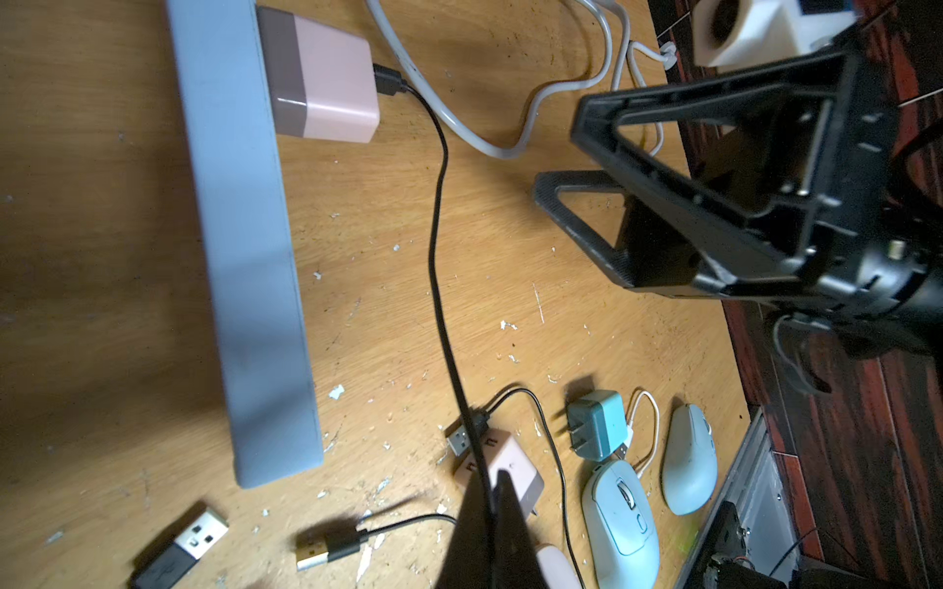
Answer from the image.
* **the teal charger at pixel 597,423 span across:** 51 mm.
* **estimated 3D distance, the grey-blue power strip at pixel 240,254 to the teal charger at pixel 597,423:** 248 mm.
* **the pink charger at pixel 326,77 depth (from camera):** 141 mm.
